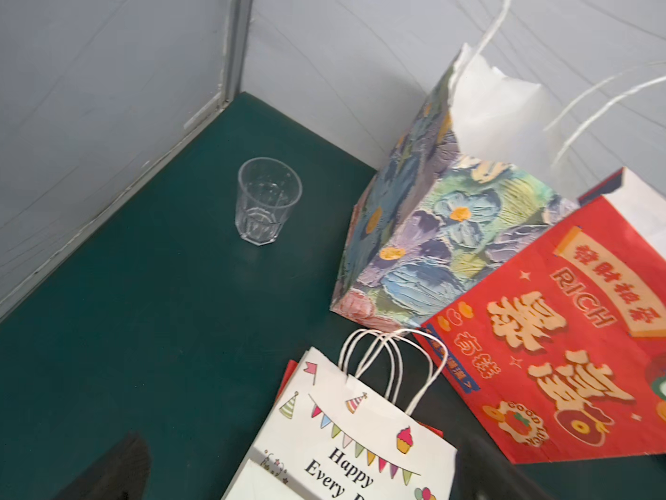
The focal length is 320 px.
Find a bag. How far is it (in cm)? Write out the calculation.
Position in the image: (347, 451)
Edge pixels: (293, 372), (450, 489)
Size in pixels = sqrt((450 - 293)^2 + (489 - 372)^2) = 196 px
True size ≈ 20.5 cm
Depth = focal length * true size / size in pixels = 320 * 20.5 / 196 = 33.5 cm
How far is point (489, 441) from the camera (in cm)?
42.0
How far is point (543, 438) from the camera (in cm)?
36.8
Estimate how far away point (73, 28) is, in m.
0.304
